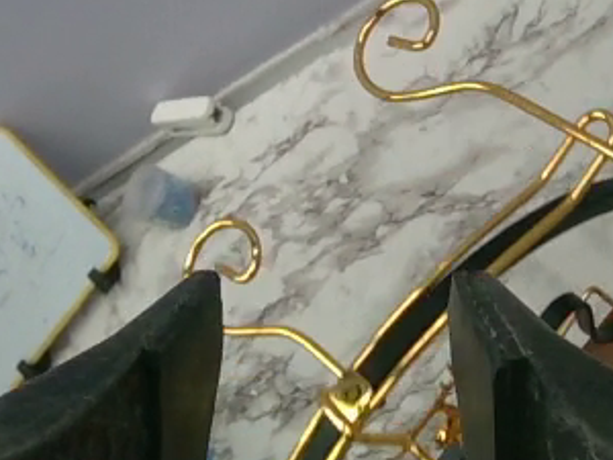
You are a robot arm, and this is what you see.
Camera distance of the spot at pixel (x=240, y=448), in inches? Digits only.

28.4

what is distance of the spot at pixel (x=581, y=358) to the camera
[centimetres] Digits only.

9.7

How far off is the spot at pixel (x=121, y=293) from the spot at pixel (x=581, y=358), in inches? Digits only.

33.5

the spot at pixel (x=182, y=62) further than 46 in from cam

No.

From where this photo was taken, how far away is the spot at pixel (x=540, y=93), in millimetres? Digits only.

601

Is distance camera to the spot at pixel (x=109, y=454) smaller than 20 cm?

Yes.

